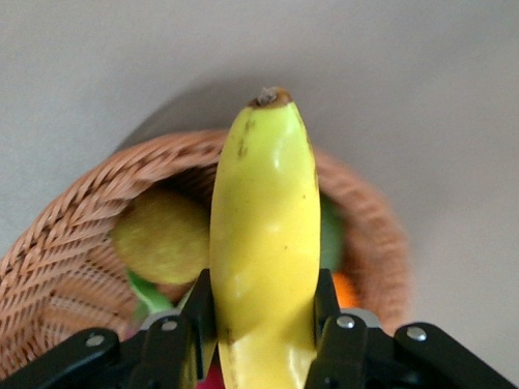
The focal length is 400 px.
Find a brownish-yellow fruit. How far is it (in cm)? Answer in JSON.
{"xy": [160, 235], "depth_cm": 24.5}
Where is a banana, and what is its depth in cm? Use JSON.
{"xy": [265, 199], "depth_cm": 12.9}
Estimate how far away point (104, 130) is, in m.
0.275
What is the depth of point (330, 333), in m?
0.110
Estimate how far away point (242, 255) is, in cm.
13.1
